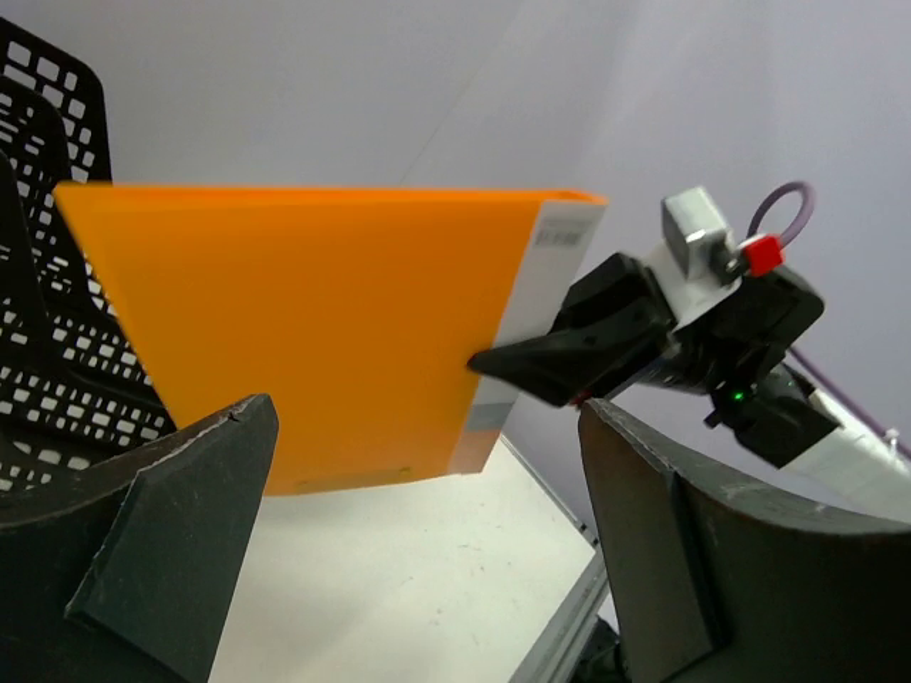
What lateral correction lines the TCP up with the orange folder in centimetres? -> Left 5.1 centimetres
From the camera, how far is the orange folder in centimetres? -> Approximately 31.5 centimetres
